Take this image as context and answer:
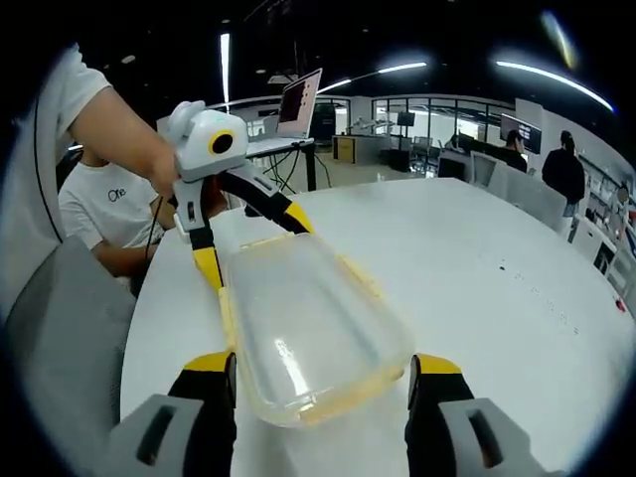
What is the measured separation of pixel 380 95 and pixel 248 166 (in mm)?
7166

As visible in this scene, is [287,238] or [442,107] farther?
[442,107]

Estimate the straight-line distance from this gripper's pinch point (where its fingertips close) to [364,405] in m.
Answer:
0.078

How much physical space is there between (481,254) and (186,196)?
0.464 metres

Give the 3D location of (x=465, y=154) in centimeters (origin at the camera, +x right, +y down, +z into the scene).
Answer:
(281.4, -192.4, 294.9)

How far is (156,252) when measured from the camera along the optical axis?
0.358 m

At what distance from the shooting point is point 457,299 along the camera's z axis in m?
0.229

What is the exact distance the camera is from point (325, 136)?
516.0 centimetres

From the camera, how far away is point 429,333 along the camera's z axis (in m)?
0.195

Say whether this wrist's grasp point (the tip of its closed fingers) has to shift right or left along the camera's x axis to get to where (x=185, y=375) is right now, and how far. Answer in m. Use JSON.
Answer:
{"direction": "left", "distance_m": 0.076}

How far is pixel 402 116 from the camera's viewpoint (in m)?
3.600

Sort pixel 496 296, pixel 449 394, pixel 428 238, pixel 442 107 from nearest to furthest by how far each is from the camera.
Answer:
pixel 449 394 < pixel 496 296 < pixel 428 238 < pixel 442 107

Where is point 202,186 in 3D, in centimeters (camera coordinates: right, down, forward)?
(-12.7, -7.5, 19.4)

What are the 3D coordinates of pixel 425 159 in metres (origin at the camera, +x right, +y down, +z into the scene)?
(2.587, -2.306, 4.219)

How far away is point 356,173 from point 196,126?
421.5cm

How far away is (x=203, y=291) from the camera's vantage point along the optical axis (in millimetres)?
262

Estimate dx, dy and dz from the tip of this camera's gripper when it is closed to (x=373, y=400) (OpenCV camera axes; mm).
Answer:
(35, 70, 16)

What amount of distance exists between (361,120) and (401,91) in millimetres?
1830

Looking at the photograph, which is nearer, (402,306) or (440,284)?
(402,306)

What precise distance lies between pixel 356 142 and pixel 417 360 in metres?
5.013

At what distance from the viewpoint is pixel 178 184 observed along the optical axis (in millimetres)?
179

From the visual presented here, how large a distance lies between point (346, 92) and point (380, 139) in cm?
242.9

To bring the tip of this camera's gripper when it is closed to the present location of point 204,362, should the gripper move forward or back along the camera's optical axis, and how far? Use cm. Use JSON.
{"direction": "back", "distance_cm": 3.9}

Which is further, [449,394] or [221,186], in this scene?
[221,186]

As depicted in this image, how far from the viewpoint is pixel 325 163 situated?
468.3 centimetres

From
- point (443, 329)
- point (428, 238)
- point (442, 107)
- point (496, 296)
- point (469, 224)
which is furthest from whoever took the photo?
point (442, 107)

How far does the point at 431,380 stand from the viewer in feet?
0.253
